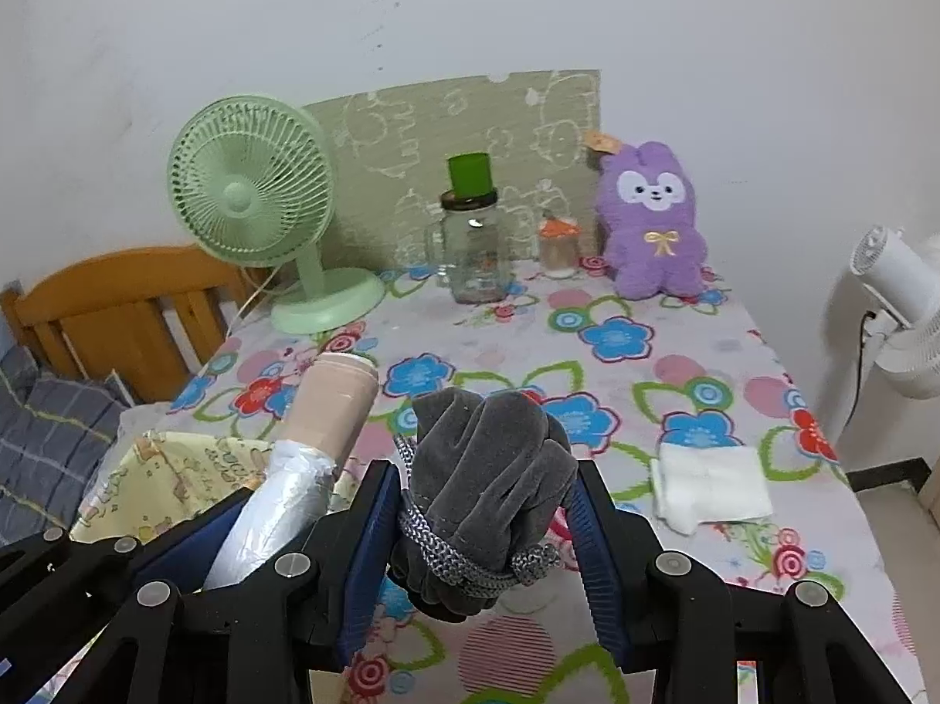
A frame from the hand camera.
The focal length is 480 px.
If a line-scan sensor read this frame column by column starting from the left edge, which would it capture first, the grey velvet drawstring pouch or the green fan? the green fan
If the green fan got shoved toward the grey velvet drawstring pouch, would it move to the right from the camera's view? yes
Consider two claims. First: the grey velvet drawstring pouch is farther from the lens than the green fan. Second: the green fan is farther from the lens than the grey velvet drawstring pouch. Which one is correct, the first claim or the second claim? the second claim
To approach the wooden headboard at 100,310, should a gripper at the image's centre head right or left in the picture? left
